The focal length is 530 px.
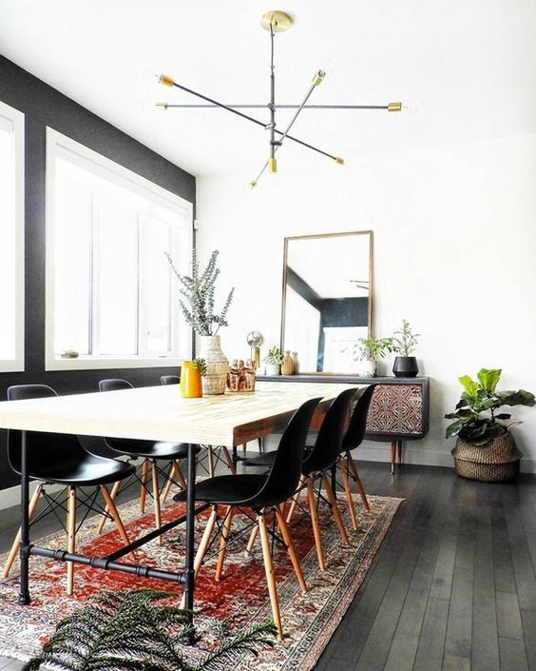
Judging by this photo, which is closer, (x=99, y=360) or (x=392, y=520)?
(x=392, y=520)

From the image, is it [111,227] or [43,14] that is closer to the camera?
[43,14]

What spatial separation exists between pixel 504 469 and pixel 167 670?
13.7ft

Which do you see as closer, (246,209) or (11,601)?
(11,601)

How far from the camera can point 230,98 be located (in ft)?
13.4

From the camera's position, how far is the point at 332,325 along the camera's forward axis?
541cm

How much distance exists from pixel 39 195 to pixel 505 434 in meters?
4.06

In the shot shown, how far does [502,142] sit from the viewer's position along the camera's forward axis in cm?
482

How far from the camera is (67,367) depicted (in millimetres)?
4043

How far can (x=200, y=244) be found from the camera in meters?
6.07

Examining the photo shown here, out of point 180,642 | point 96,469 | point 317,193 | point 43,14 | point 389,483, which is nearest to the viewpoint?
point 180,642

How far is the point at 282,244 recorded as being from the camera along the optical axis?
224 inches

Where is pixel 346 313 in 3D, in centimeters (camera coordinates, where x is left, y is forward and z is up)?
(-79, 535, 22)

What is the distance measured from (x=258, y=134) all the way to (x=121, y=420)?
363 centimetres

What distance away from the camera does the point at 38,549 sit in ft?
7.11

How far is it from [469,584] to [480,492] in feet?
5.71

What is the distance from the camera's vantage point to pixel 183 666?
0.67 metres

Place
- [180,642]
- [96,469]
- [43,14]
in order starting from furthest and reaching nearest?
[43,14] → [96,469] → [180,642]

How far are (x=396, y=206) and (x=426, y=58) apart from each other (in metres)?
1.87

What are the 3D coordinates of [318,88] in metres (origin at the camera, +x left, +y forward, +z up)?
(-0.37, 3.90, 1.81)

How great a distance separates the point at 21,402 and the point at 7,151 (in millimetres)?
2089

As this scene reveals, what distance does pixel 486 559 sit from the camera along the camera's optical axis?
267 cm

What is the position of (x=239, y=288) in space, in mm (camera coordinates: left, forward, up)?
(322, 5910, 518)
